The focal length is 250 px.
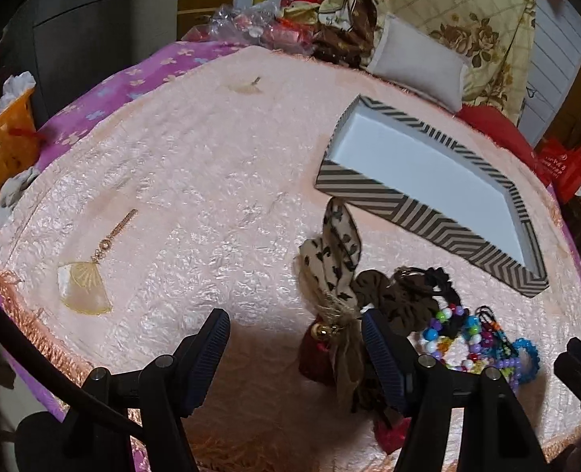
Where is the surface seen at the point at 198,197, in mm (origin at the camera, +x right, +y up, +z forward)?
(-82, 34, 204)

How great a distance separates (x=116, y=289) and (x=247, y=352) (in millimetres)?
107

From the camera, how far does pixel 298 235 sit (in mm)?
197

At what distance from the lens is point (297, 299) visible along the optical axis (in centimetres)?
16.5

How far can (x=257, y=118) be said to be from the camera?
0.301 meters

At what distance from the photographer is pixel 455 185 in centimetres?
29.2

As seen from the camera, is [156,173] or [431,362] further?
[156,173]

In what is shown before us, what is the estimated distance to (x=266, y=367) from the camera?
5.29 inches

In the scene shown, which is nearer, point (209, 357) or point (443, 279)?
point (209, 357)

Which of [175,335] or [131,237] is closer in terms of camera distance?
[175,335]

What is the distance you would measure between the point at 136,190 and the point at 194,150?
7.9cm

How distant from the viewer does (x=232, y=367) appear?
131 millimetres

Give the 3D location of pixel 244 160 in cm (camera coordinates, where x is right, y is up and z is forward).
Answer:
(-4.7, 7.8, 24.3)

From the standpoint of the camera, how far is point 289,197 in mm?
220

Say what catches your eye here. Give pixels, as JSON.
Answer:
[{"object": "fan-shaped gold pendant", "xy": [84, 284]}, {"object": "bow", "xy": [335, 260]}]

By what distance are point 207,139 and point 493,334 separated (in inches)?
14.12

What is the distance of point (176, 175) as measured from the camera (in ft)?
0.715

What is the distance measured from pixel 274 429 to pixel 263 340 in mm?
58
